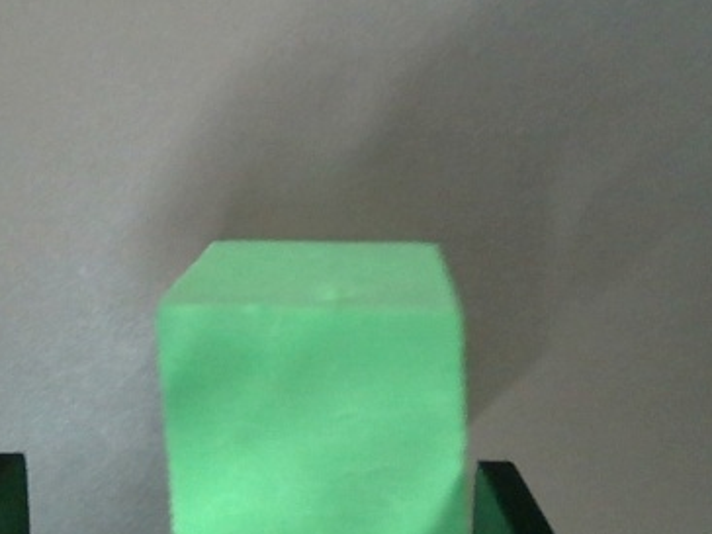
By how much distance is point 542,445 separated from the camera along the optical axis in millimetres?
215

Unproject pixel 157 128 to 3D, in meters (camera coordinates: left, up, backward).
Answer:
(0.053, 0.037, -0.195)

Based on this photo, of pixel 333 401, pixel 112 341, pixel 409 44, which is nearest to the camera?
pixel 333 401

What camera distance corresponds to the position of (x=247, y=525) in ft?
0.509

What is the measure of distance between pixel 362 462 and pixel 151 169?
3.81 inches

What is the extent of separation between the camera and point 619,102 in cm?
19.3

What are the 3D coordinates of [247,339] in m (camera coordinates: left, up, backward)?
(0.021, -0.014, -0.146)

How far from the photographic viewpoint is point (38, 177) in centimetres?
19.9

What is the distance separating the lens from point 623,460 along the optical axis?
8.49 inches

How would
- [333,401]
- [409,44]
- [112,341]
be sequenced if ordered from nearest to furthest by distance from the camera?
1. [333,401]
2. [409,44]
3. [112,341]

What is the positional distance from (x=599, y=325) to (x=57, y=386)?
15.0cm

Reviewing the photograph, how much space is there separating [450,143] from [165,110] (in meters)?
0.075

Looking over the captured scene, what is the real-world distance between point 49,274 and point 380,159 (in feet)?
0.316

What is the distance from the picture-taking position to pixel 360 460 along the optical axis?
152mm

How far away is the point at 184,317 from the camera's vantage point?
14.5 centimetres

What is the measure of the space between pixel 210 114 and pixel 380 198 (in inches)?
1.96

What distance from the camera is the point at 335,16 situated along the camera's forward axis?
188 millimetres

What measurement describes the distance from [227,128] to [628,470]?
143 millimetres

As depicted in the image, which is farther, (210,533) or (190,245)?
(190,245)

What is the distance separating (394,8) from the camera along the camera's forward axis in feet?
0.616

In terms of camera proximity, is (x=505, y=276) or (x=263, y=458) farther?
(x=505, y=276)

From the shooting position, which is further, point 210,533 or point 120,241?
point 120,241

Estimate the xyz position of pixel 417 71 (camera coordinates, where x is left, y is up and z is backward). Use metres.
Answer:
(-0.015, 0.050, -0.191)
